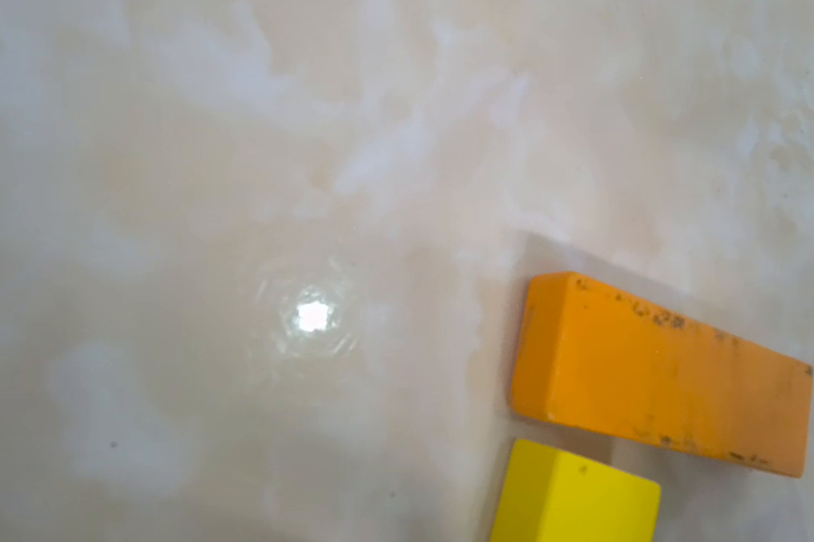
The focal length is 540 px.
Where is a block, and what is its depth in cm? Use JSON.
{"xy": [626, 369], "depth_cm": 11.1}
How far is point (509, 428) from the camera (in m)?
0.114
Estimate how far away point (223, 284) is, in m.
0.089
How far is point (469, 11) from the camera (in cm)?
11.3
